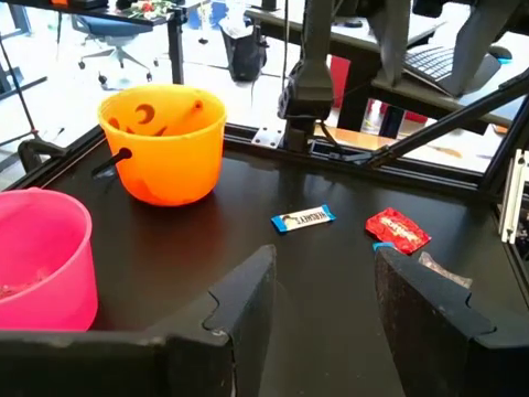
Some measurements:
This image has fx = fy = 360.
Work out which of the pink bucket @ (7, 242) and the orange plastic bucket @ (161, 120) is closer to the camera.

For the pink bucket @ (7, 242) versus the orange plastic bucket @ (161, 120), closer to the camera is the pink bucket.

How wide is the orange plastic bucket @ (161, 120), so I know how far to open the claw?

The orange plastic bucket @ (161, 120) is approximately 14.4 centimetres in width.

